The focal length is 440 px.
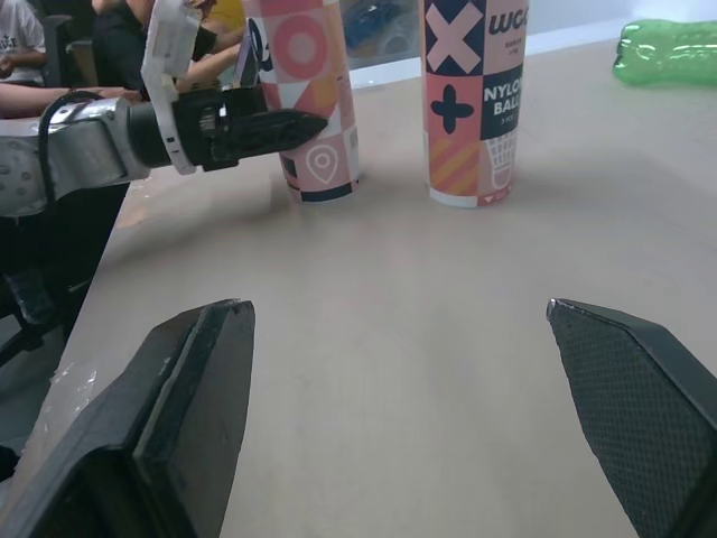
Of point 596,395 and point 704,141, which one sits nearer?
point 596,395

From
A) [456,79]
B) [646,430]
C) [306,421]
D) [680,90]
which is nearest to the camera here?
[646,430]

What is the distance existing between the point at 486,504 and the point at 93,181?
1.085 feet

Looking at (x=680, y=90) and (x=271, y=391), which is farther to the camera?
(x=680, y=90)

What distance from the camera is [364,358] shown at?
0.722 ft

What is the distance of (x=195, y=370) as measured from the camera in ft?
0.21

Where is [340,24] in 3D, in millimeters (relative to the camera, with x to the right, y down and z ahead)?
(-13, -172, 300)

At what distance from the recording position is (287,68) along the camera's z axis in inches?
11.72

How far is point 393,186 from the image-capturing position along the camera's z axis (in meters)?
0.37

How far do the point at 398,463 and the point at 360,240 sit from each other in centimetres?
16.6

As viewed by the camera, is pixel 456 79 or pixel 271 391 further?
pixel 456 79

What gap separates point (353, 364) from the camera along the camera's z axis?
21.8 cm

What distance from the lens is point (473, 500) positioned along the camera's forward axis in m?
0.16

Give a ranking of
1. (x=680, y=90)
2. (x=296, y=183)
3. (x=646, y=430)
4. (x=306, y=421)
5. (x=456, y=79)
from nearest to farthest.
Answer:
(x=646, y=430)
(x=306, y=421)
(x=456, y=79)
(x=296, y=183)
(x=680, y=90)

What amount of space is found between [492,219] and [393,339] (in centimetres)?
13.2

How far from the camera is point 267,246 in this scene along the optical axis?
31.7 cm

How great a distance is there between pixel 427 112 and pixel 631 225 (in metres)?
0.15

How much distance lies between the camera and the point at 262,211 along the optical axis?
1.179 feet

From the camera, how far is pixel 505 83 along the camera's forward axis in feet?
0.88

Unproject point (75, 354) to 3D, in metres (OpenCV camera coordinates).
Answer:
(-0.164, 0.048, 0.251)

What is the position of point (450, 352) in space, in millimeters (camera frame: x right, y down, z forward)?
(45, 39, 216)

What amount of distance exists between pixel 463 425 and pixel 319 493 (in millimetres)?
64

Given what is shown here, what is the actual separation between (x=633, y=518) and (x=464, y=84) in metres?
0.25
